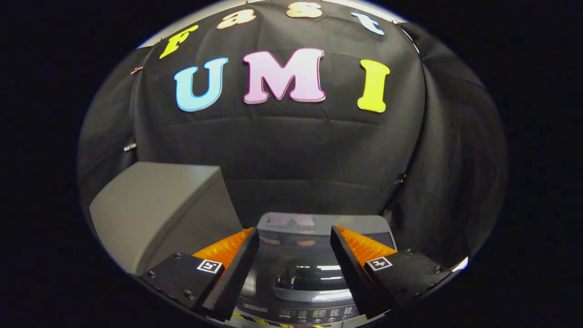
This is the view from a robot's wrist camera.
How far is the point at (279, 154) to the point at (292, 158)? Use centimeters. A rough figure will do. 6
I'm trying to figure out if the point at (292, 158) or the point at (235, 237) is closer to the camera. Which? point at (235, 237)
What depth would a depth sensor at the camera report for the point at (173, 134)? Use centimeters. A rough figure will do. 59
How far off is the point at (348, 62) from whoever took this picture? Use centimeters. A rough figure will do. 43
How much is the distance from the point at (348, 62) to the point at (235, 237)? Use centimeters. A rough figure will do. 73
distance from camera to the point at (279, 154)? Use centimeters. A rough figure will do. 66
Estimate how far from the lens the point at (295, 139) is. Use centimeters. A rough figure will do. 62
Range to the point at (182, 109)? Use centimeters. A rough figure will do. 52
